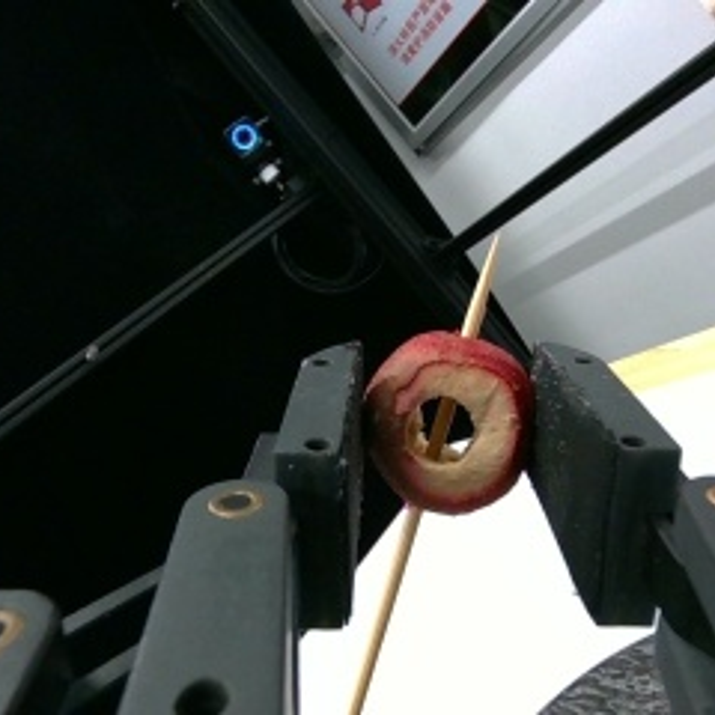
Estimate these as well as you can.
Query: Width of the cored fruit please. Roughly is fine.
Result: Something like 23 mm.
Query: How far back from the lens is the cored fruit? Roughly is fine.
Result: I'd estimate 90 mm.
